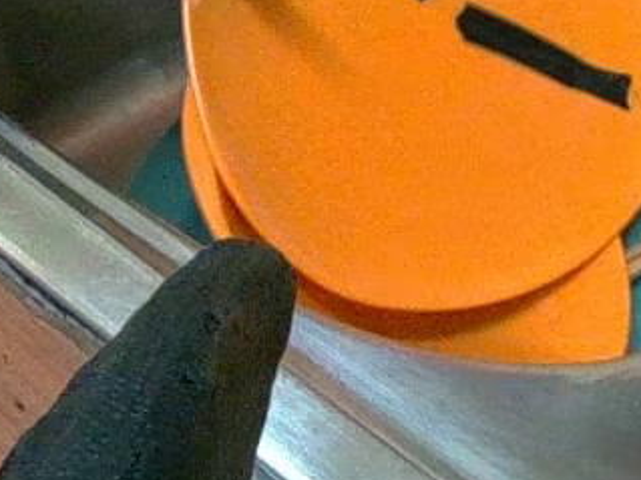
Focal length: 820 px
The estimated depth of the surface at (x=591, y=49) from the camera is 36.0 cm.
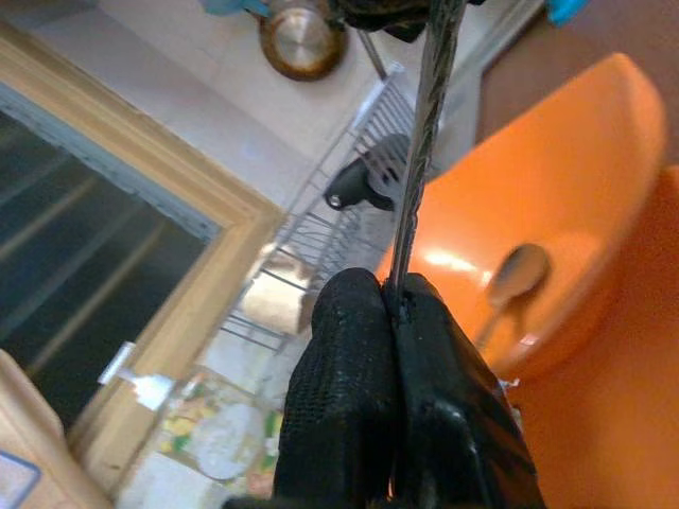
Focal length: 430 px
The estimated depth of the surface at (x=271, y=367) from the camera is 55.4 cm.
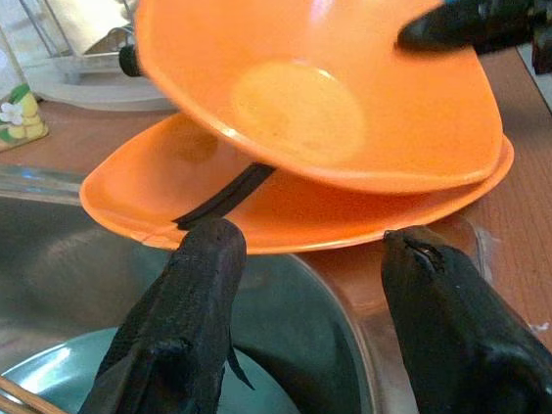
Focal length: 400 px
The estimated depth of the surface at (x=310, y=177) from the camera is 14.4 cm.
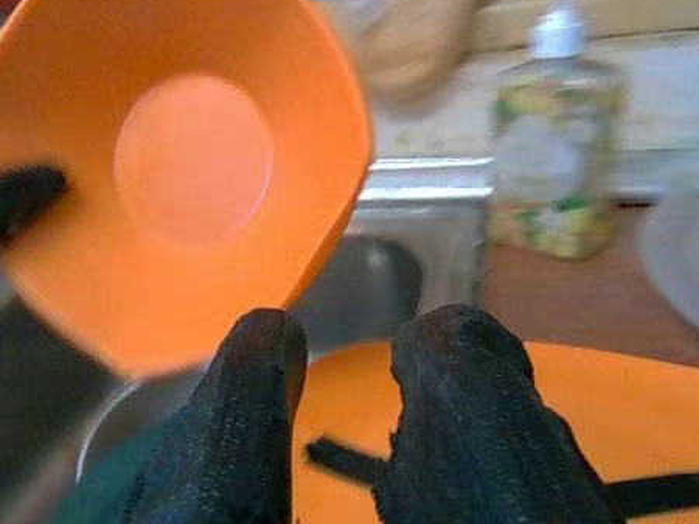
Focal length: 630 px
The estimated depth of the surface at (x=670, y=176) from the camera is 49.2 cm.
